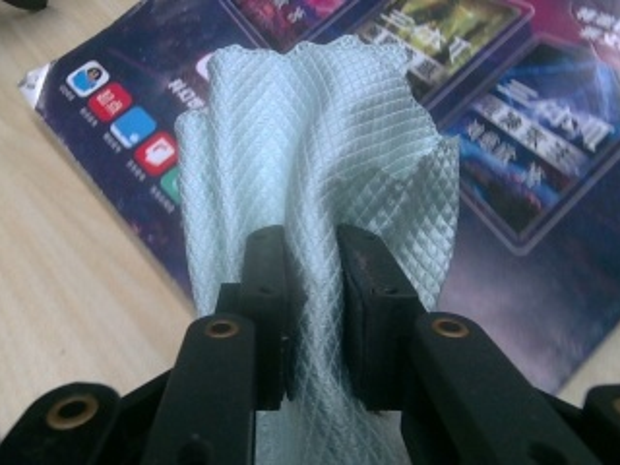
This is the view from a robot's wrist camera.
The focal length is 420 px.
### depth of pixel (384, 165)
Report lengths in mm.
Close to 100 millimeters.

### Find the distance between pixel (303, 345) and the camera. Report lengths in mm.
The depth is 81 millimeters.

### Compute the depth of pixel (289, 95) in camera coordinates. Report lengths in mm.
That's 105 millimeters.

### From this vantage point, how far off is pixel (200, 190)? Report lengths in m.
Around 0.099 meters.

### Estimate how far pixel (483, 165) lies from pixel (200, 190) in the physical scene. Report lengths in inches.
approx 3.1 inches

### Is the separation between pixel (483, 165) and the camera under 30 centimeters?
Yes.

